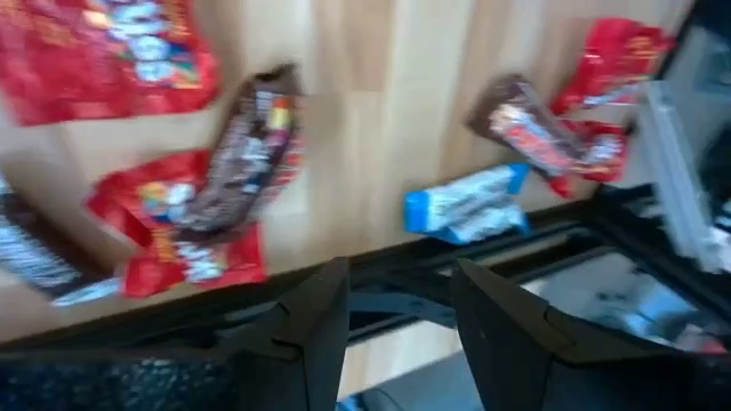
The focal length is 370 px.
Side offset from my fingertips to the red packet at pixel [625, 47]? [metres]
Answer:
Right: 0.142 m
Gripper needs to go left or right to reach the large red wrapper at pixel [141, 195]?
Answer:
Left
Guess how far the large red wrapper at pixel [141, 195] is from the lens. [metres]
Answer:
0.157 m
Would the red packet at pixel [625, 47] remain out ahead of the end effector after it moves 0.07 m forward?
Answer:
Yes
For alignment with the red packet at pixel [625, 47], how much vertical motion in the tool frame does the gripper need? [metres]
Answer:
Up: 0.072 m
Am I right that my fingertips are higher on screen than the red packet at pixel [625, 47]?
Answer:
No
